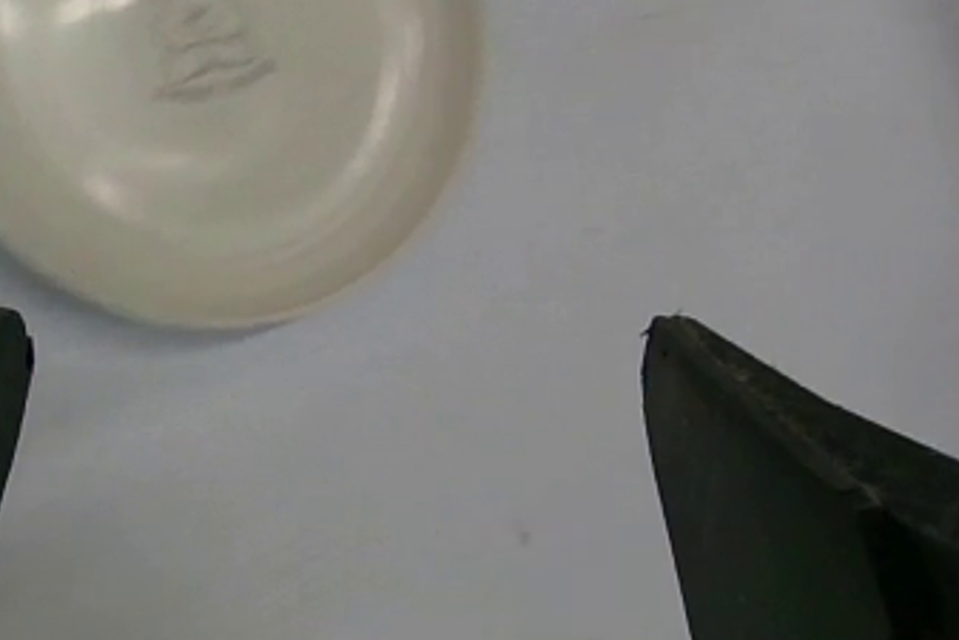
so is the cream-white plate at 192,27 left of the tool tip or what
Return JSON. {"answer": true}
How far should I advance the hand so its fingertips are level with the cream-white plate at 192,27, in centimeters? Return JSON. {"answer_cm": 20.9}
